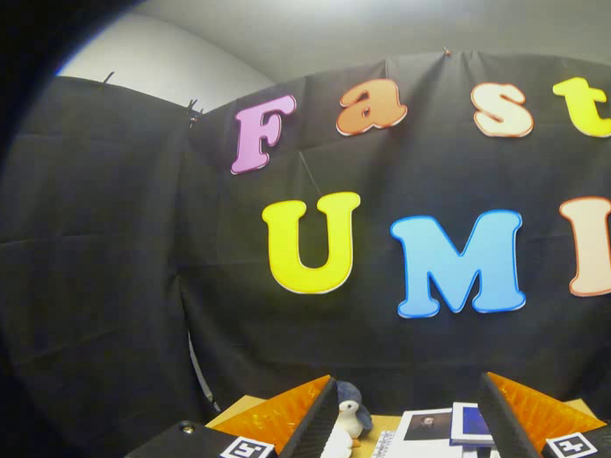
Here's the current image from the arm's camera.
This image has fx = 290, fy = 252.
- Guess how far the spot at pixel (381, 225) is from the lens.
A) 162.2 cm
B) 79.7 cm
- B
- Guess how far the spot at pixel (341, 172) is from the lens.
A) 181.8 cm
B) 369.6 cm
C) 44.0 cm
D) 89.4 cm
- D
- Guess how far the spot at pixel (249, 127) is from the lens.
A) 251.1 cm
B) 116.5 cm
- B
- Guess how far the spot at pixel (209, 337) is from the lens.
A) 63.1 cm
B) 110.7 cm
- B
